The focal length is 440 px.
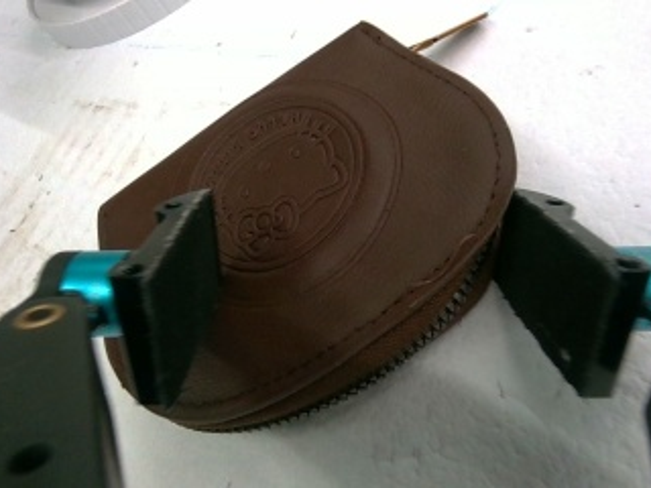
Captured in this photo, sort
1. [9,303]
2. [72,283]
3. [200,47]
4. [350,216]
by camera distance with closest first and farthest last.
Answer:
[72,283] < [350,216] < [9,303] < [200,47]

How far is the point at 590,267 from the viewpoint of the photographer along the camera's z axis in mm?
68

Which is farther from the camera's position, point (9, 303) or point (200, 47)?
point (200, 47)

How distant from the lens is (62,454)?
0.046 m

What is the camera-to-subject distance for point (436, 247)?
0.090 metres

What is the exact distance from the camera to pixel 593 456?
86 millimetres

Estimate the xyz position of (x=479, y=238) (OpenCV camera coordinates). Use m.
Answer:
(0.031, -0.001, 0.088)

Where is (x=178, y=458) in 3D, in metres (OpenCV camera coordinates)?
(-0.039, 0.057, 0.117)

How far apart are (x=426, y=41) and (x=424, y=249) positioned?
0.087 m

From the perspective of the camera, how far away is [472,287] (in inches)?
3.67

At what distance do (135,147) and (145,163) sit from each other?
0.044 feet

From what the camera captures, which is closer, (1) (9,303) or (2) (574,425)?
(2) (574,425)

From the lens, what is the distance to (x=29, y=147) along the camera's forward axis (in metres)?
0.215

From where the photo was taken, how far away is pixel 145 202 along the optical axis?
117 mm

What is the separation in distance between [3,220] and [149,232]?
0.434 ft

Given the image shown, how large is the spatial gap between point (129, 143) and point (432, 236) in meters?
0.147

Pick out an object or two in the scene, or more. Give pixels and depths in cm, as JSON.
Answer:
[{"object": "brown pouch", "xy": [330, 204], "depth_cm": 10.3}]

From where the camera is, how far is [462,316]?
10.5cm
